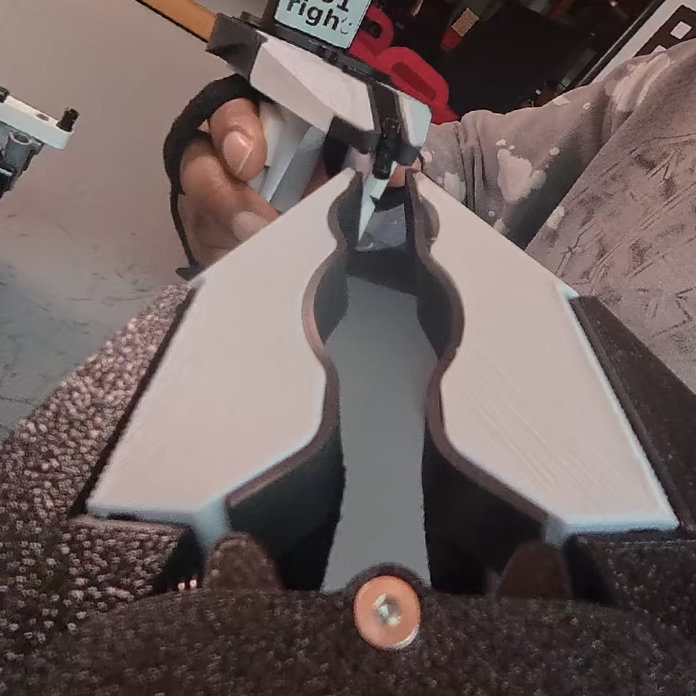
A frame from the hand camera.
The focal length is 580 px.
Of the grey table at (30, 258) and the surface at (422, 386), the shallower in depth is the grey table at (30, 258).
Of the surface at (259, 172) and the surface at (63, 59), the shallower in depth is the surface at (259, 172).
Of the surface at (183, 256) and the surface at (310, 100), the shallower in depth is the surface at (310, 100).
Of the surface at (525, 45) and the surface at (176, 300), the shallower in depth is the surface at (176, 300).
